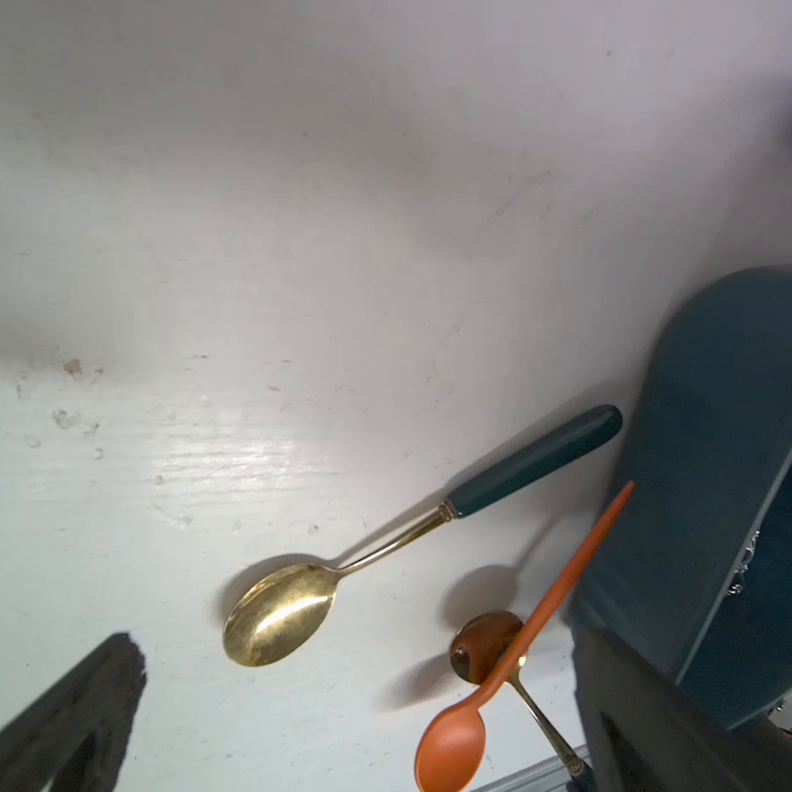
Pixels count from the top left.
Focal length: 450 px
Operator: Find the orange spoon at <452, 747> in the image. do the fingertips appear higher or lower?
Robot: Higher.
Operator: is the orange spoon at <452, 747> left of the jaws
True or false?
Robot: False.
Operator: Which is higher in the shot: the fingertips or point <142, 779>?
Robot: The fingertips.
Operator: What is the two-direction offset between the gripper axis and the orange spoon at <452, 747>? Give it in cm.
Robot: 4.8 to the right / 18.1 down
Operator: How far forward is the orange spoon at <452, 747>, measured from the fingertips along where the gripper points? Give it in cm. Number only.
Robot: 7.5
